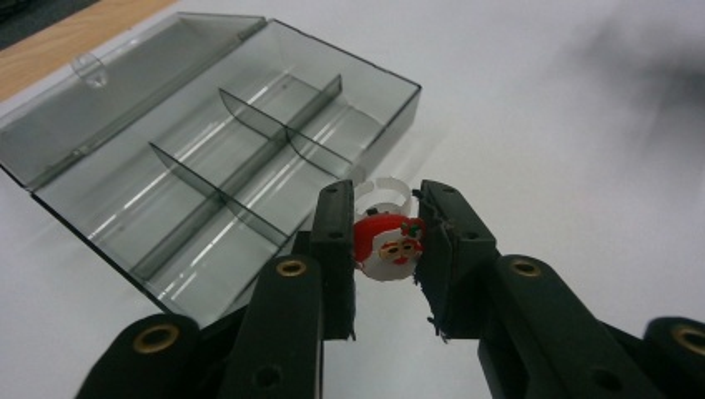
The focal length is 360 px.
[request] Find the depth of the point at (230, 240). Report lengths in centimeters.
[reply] Depth: 21.3 cm.
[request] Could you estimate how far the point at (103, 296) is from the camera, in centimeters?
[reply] I'd estimate 19.6 cm.
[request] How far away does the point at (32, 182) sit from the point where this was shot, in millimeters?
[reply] Maybe 182 mm.
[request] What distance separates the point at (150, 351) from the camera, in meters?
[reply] Close to 0.055 m.
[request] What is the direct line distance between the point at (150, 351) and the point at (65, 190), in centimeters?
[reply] Around 18.6 cm.
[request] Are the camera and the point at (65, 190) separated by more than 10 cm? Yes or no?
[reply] yes
